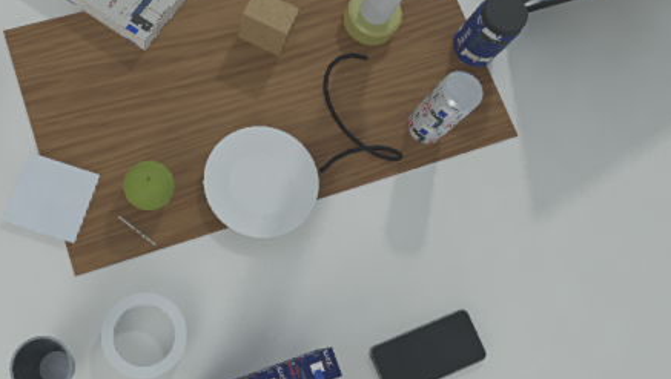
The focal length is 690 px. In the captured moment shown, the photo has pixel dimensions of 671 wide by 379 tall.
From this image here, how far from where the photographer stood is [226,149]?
0.914m

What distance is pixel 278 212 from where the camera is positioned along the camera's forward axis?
36.07 inches

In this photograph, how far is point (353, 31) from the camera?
100.2 centimetres

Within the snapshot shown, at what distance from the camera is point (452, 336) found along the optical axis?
0.929 metres

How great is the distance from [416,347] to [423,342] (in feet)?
0.035

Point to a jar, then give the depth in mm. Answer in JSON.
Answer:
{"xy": [490, 28], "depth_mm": 959}

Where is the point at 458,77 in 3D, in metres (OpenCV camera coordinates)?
(0.151, -0.140, 0.886)

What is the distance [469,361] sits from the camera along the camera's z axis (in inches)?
36.44

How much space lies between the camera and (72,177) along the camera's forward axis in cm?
86.0

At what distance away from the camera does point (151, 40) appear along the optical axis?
942 mm

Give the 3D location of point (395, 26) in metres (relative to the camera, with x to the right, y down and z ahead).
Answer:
(0.083, -0.233, 1.001)

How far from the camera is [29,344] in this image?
2.340ft
